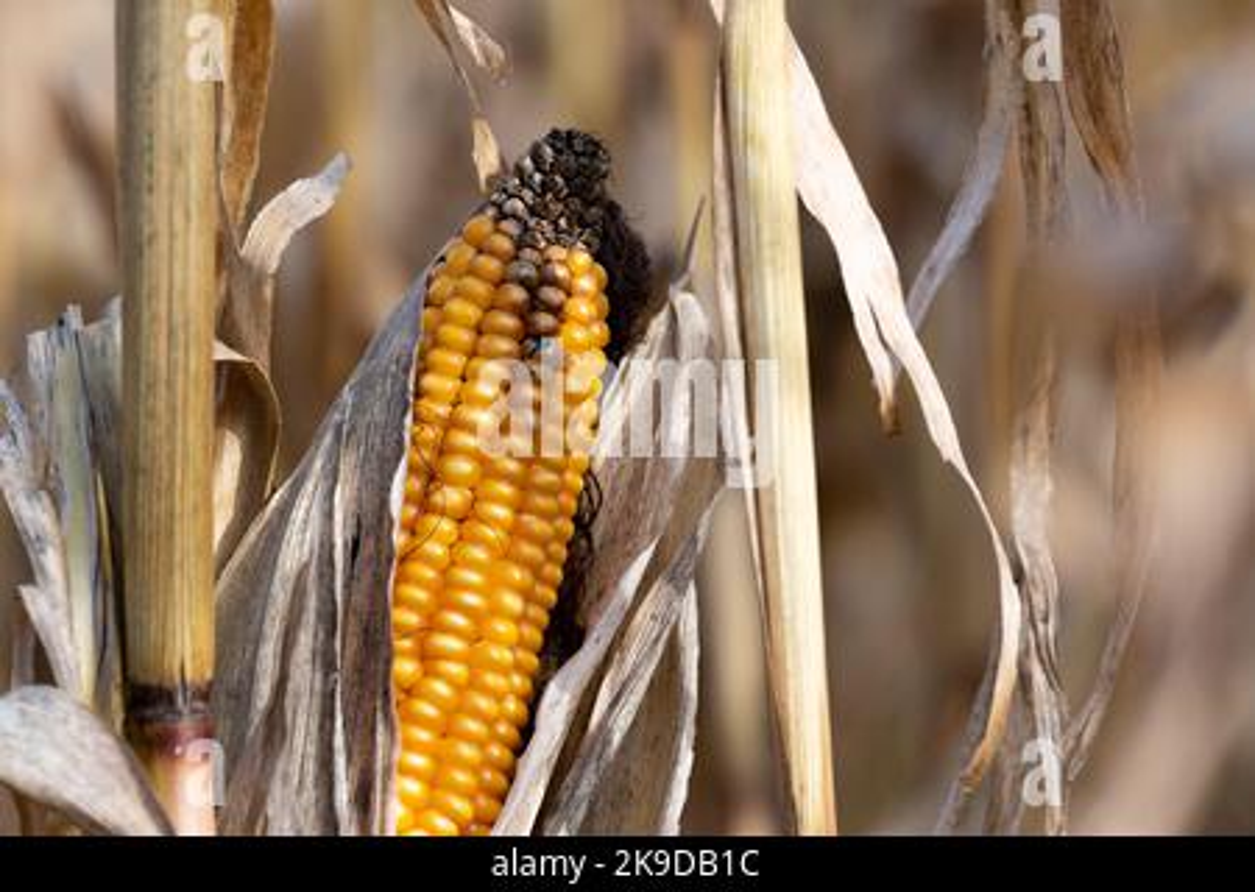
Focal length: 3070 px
- Say the depth of the corn cob at (x=495, y=494).
(A) 36.3 centimeters (B) 68.6 centimeters
- B
- Quick one: depth of point (x=40, y=199)?
(A) 57.5 centimeters (B) 81.0 centimeters
- B
- is point (x=492, y=550) nearer to camera compared to point (x=46, y=291)
(A) No (B) Yes
- B
- Please report the distance between the lens and point (x=645, y=673).
(A) 281.9 centimeters (B) 69.8 centimeters (C) 566.4 centimeters (D) 140.3 centimeters
- B
